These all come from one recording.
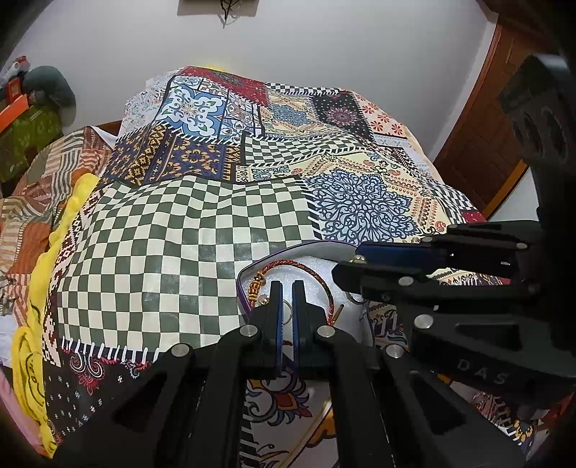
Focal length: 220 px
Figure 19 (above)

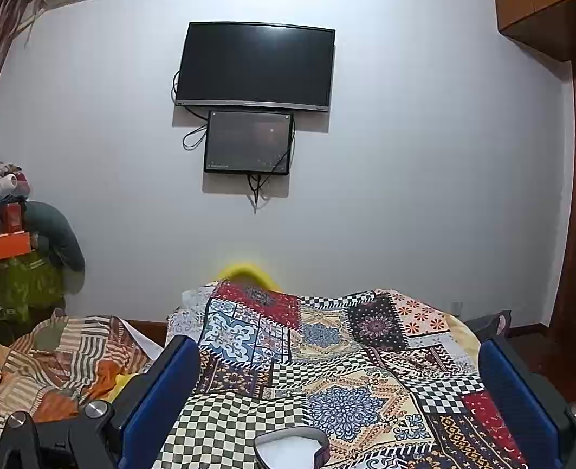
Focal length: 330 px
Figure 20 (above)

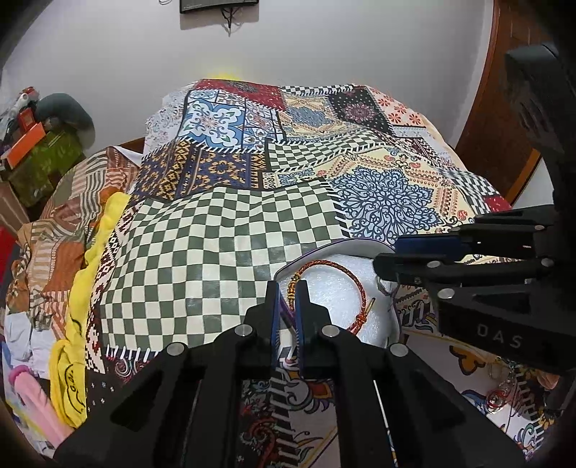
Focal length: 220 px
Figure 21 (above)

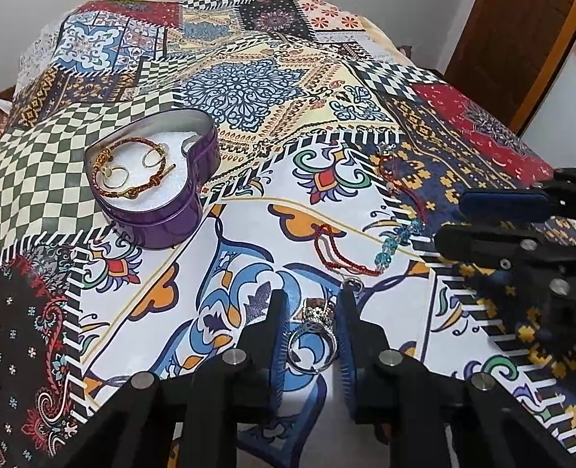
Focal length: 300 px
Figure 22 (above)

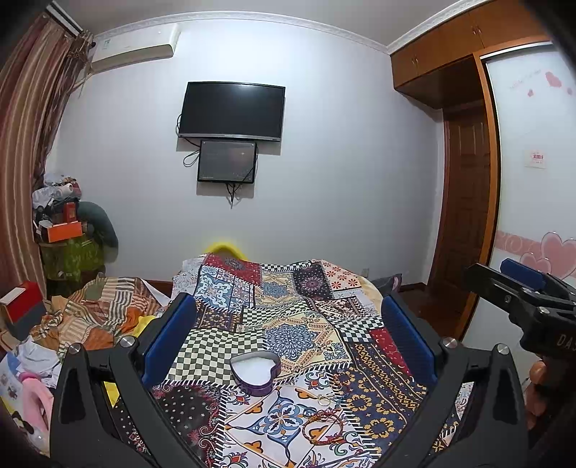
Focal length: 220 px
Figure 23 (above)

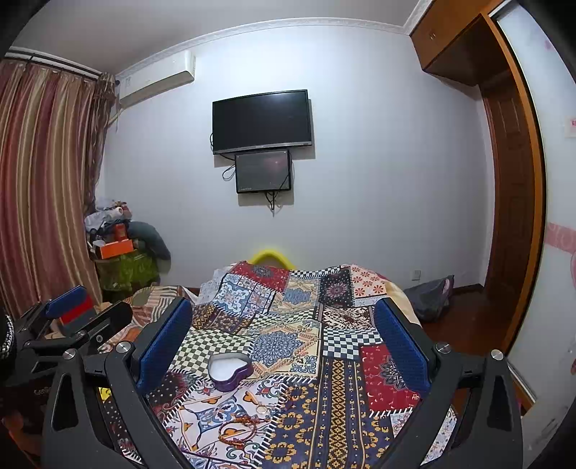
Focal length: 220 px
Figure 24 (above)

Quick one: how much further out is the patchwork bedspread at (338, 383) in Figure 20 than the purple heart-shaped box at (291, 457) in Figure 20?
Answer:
7.4 inches
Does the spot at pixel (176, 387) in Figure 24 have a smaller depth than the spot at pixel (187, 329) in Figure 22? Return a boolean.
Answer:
False
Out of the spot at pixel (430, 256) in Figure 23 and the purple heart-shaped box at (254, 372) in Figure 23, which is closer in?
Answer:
The purple heart-shaped box at (254, 372) in Figure 23
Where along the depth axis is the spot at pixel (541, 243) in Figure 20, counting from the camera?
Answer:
68.3 inches
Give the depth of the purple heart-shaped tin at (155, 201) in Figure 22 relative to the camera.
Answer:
6.5 inches
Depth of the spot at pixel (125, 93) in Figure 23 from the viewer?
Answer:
44.8 inches
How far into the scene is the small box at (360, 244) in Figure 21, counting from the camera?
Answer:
6.8 inches
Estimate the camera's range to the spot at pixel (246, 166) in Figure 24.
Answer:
59.2 inches
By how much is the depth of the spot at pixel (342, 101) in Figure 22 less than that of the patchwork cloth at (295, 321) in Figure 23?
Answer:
13.2 inches
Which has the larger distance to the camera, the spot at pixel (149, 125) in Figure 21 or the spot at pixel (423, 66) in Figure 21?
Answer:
The spot at pixel (423, 66) in Figure 21
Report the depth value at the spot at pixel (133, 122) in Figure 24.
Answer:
62.4 inches
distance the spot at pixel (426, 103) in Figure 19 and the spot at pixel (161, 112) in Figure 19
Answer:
75.2 inches
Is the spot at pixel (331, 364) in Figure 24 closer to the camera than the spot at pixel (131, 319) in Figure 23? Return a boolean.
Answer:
True
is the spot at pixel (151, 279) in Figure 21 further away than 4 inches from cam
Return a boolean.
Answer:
True
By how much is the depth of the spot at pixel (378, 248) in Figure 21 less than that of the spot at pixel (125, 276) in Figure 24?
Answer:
47.7 inches
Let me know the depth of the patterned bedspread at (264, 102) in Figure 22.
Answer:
10.0 inches
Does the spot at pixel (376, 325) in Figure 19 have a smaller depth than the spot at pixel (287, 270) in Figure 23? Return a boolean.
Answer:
True
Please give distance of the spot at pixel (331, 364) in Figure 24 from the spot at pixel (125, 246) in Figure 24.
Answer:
63.3 inches
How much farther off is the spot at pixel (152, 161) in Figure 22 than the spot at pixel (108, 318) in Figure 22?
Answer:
2.0 inches
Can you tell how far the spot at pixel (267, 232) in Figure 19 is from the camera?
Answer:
7.5 inches
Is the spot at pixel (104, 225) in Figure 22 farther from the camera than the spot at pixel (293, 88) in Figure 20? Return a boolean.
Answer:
False
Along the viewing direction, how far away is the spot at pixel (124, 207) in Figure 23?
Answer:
52.3 inches
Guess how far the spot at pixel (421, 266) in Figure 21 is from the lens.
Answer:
4.1 inches
